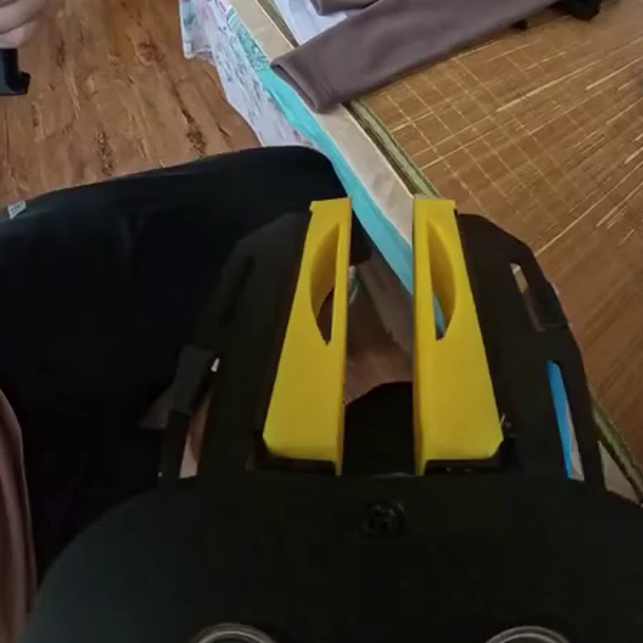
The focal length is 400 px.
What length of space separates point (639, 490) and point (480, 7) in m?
0.685

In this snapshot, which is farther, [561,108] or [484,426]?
[561,108]

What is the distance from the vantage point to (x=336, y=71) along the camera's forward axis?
43.2 cm

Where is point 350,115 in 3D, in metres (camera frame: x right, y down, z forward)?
(0.031, -0.243, 0.434)

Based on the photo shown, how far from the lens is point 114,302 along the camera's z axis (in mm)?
331

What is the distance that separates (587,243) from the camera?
1.258 ft

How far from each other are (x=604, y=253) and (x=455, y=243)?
40.9cm

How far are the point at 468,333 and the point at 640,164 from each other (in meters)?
0.552

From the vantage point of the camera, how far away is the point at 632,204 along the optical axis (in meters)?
0.391

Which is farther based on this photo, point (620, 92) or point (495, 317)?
point (620, 92)

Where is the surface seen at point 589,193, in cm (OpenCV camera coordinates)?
(32.3, -14.0, 39.6)

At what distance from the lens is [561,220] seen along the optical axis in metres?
0.391

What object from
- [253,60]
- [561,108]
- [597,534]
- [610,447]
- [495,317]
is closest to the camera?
[597,534]

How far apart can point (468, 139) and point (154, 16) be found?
1.717 m

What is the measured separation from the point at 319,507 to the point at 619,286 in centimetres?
46.0

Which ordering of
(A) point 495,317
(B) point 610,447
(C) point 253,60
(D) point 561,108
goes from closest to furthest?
(A) point 495,317
(B) point 610,447
(D) point 561,108
(C) point 253,60

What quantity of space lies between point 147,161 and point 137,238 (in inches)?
40.25

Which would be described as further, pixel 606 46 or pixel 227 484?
pixel 606 46

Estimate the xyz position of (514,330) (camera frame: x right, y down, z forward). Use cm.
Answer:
(3.9, 0.3, 7.7)

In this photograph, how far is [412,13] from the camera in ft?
1.465

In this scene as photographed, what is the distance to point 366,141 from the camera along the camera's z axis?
42.5 centimetres

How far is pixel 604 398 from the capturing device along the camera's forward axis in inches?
13.88

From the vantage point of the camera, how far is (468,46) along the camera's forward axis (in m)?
0.453
